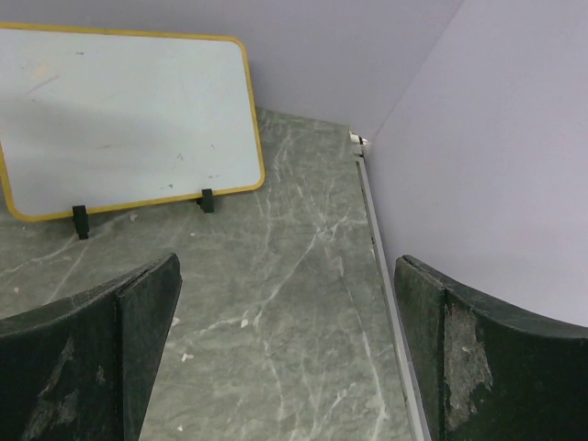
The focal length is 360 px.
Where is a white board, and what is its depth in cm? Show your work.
Pixel: (119, 119)
Edge pixels: (132, 31), (132, 206)
Apparent size = 206 - 31 = 175 px
Real size ~ 21.2 cm
Distance = focal length * real size / apparent size = 360 * 21.2 / 175 = 43.6 cm
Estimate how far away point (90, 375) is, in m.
0.09
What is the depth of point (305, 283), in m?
0.48
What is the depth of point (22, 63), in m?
0.39
